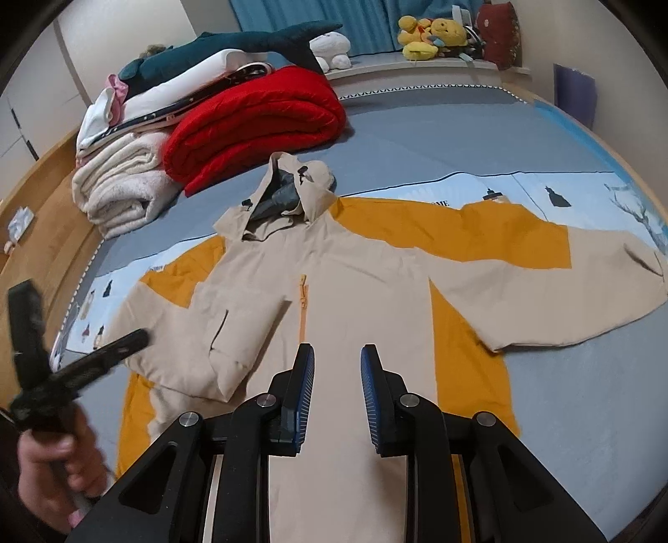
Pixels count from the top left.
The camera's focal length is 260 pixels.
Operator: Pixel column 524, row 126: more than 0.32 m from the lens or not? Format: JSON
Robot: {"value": true}
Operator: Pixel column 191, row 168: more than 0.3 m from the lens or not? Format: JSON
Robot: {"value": true}
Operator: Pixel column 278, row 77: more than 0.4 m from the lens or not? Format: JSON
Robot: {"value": true}
